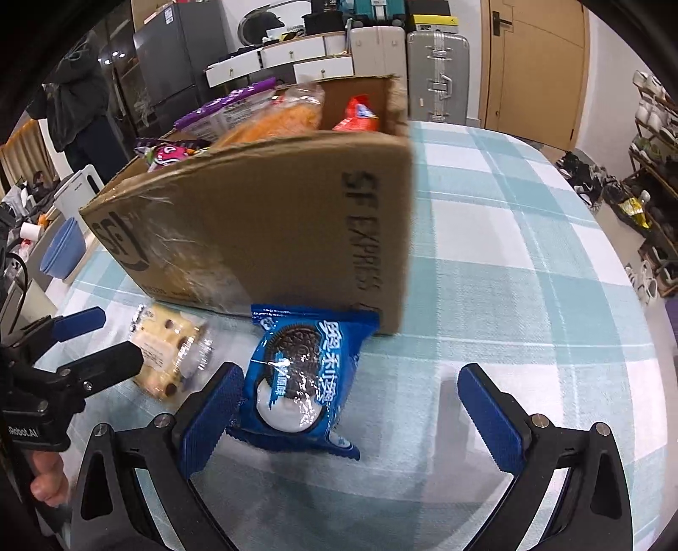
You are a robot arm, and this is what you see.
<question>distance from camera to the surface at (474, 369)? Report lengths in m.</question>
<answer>Approximately 0.099 m.</answer>
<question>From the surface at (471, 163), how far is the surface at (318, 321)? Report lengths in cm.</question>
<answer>Approximately 26.8 cm.</answer>
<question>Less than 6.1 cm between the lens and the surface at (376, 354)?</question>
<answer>No.</answer>
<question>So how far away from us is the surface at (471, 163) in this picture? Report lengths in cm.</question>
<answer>Approximately 25.5 cm.</answer>
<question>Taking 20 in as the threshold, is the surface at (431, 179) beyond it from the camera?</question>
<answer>No.</answer>
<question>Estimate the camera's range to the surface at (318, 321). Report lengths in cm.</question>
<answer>Approximately 11.1 cm.</answer>
